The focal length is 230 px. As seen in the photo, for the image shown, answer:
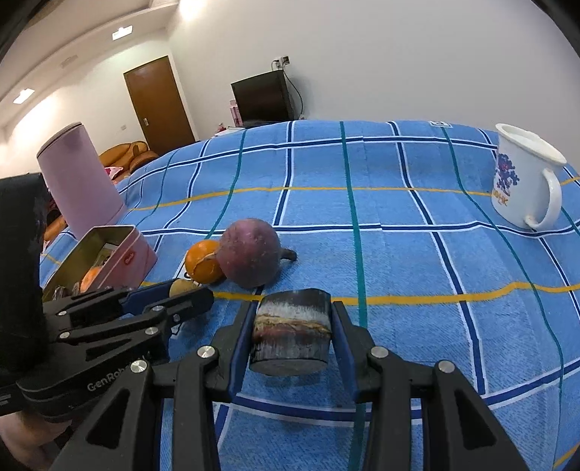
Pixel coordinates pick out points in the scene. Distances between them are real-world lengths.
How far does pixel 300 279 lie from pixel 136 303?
0.127 m

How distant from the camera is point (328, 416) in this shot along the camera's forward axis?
0.094 meters

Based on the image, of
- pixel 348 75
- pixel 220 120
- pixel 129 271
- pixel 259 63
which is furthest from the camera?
pixel 220 120

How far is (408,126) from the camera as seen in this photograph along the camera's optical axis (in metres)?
0.268

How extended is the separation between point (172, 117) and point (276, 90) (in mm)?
3015

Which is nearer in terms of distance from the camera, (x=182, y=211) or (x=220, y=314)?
(x=220, y=314)

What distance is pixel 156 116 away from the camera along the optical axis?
325.6 centimetres

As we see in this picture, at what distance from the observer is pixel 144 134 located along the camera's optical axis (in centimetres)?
325.5

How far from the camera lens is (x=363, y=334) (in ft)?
0.283

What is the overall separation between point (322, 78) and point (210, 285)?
1.597 metres

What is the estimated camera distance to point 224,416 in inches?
3.98

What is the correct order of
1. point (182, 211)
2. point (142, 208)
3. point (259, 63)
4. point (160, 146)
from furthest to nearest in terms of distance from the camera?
point (160, 146)
point (259, 63)
point (142, 208)
point (182, 211)

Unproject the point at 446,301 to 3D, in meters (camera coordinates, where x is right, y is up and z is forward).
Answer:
(0.109, -0.044, 0.129)

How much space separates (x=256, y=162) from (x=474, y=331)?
1.062 ft

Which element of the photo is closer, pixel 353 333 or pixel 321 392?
pixel 353 333

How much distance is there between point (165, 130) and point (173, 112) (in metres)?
0.374

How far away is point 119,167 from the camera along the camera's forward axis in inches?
106.42

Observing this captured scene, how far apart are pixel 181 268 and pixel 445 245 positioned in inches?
9.83

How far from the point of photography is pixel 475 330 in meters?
0.105

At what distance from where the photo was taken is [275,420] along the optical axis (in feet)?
0.319

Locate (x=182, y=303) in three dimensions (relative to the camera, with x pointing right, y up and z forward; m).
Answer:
(-0.069, -0.042, 0.132)

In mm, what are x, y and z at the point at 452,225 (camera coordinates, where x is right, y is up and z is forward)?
(157, 12, 184)

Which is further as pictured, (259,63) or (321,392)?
(259,63)
